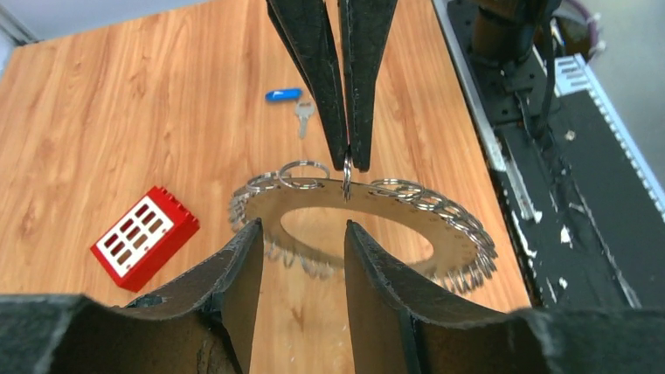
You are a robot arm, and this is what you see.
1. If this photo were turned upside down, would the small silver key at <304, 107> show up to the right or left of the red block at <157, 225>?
Left.
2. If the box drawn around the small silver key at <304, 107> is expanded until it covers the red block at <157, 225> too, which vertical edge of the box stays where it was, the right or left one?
Right.
